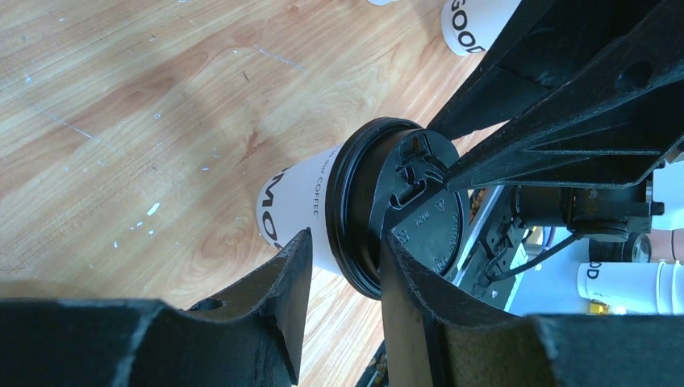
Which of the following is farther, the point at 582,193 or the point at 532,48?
the point at 582,193

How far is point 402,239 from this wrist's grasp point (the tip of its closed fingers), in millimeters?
26

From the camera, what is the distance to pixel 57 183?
0.172m

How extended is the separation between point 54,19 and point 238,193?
12.9cm

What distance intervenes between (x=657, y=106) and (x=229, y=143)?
0.215 m

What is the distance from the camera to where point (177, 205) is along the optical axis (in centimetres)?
20.8

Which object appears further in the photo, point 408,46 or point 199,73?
point 408,46

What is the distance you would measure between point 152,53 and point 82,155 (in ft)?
0.230

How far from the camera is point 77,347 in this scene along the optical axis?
31 mm

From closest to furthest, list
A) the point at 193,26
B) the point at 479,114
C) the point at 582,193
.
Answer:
1. the point at 479,114
2. the point at 193,26
3. the point at 582,193

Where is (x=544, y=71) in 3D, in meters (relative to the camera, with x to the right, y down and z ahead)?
(0.087, -0.056, 0.153)

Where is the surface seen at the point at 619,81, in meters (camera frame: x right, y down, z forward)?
(0.083, -0.035, 0.106)

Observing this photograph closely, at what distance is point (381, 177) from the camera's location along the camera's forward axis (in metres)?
0.143

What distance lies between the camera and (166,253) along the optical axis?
203 millimetres

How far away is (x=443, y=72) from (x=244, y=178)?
0.259 meters

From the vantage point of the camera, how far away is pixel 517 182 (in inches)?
5.87

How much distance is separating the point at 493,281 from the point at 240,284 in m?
0.394

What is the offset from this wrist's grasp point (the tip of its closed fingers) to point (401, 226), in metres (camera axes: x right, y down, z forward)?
(0.025, -0.004, 0.007)

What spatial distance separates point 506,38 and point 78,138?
0.211 metres

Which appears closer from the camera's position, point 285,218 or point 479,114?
point 479,114

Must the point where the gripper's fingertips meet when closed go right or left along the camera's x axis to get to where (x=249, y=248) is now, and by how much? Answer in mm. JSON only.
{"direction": "left", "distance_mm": 65}

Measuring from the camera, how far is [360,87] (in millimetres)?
305

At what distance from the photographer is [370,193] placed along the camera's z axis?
14.2 centimetres

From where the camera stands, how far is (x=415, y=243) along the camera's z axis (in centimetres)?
16.2

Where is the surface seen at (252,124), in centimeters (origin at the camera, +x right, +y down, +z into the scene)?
(-6.6, -5.0, 23.9)

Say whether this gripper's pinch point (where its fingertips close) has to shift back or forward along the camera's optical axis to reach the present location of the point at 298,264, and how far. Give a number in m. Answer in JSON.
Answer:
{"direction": "back", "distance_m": 0.048}

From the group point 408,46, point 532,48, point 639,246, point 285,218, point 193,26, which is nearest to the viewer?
point 532,48
